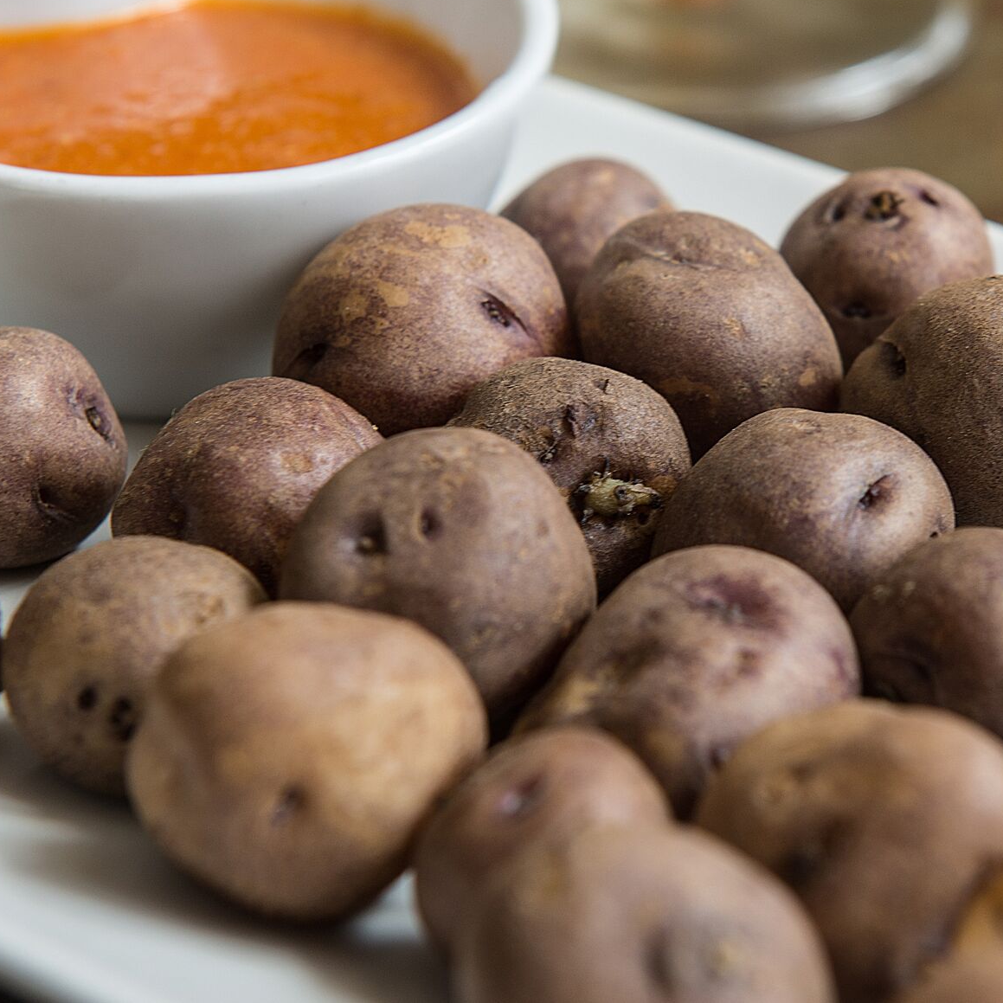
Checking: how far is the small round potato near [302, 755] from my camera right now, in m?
Roughly 0.297 m.
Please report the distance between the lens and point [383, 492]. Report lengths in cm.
Point [383, 492] sits about 32.0 cm away.
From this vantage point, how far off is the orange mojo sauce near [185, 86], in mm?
Somewhere near 440 mm.
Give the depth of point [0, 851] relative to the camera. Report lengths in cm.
Maybe 31.3 cm.
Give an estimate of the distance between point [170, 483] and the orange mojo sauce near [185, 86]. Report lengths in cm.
They're about 11.2 cm apart.
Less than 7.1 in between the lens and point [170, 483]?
No
